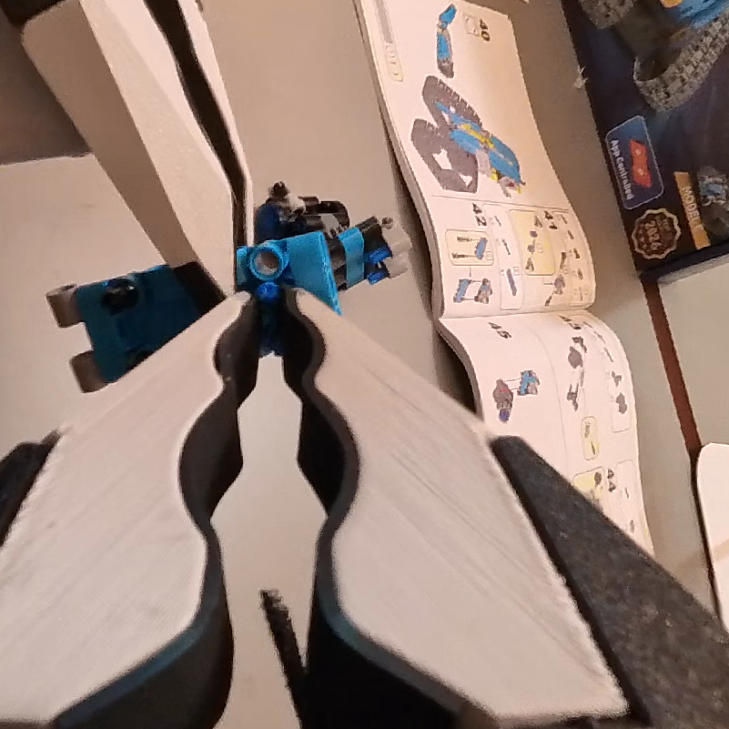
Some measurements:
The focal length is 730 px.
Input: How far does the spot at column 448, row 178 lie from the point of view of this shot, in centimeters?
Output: 36.6 cm.
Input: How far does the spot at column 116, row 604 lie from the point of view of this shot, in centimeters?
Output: 7.0 cm.
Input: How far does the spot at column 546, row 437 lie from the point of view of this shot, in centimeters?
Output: 36.1 cm.
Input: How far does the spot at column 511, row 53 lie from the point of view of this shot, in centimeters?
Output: 44.7 cm.
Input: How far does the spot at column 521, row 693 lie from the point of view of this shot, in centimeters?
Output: 6.7 cm.
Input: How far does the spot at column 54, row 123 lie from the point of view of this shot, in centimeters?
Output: 12.9 cm.
